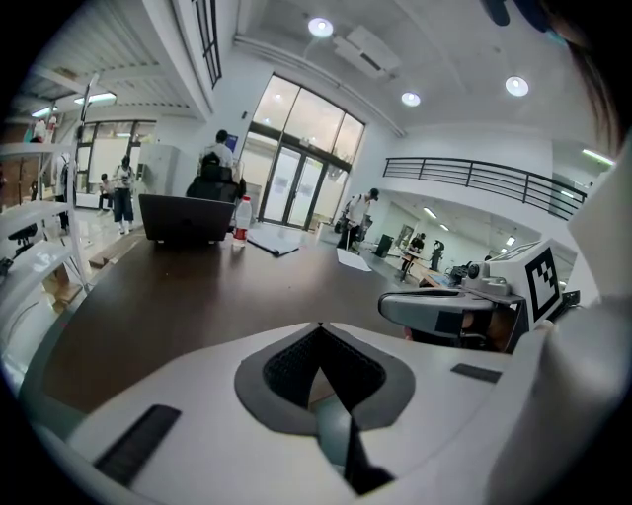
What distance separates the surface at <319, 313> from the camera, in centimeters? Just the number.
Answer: 40.5
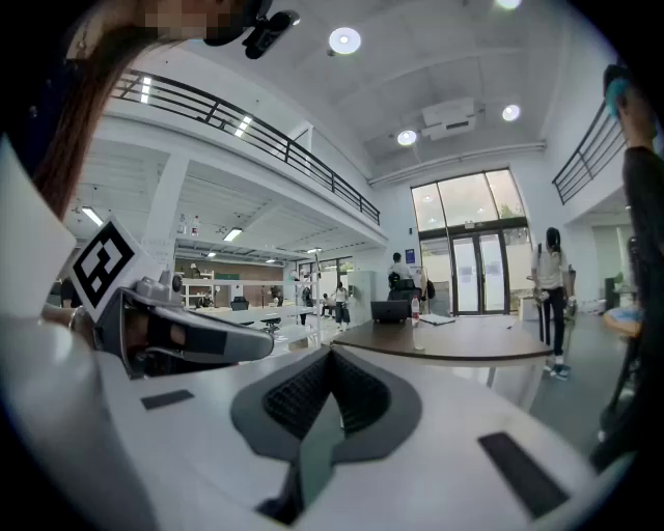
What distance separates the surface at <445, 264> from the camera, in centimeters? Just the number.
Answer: 407.5
